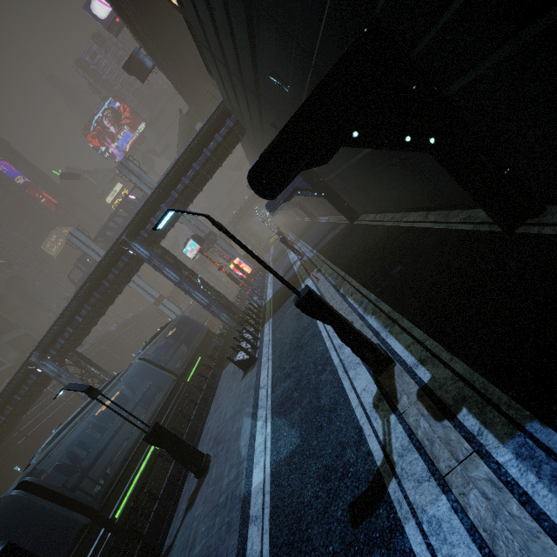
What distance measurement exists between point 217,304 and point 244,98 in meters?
14.9

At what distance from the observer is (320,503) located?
16.7 feet

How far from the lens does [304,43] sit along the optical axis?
7426mm

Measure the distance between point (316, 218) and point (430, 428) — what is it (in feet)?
104

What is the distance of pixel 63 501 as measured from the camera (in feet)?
30.6

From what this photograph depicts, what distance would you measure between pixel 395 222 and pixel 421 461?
31.5 feet

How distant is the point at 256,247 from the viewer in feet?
237

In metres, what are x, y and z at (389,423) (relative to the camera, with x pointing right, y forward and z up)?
(2.03, 5.10, -2.65)

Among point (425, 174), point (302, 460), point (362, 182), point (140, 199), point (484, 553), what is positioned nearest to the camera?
point (484, 553)

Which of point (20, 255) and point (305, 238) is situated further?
point (20, 255)

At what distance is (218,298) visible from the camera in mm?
25906

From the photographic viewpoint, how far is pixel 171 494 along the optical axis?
398 inches

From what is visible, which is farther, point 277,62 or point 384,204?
point 384,204

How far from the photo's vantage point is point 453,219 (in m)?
8.16

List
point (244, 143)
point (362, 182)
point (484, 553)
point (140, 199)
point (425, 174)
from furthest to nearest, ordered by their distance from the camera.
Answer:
point (140, 199) > point (244, 143) > point (362, 182) > point (425, 174) > point (484, 553)

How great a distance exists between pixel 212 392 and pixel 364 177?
45.8ft

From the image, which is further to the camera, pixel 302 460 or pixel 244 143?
pixel 244 143

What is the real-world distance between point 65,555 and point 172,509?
374 centimetres

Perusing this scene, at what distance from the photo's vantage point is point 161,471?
12.1 meters

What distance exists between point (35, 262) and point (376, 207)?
3611 inches

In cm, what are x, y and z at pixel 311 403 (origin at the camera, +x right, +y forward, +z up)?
(89, 757, -340)

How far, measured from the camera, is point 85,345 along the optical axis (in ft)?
153

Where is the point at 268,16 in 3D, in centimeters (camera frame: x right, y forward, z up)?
(-27, 764, 718)
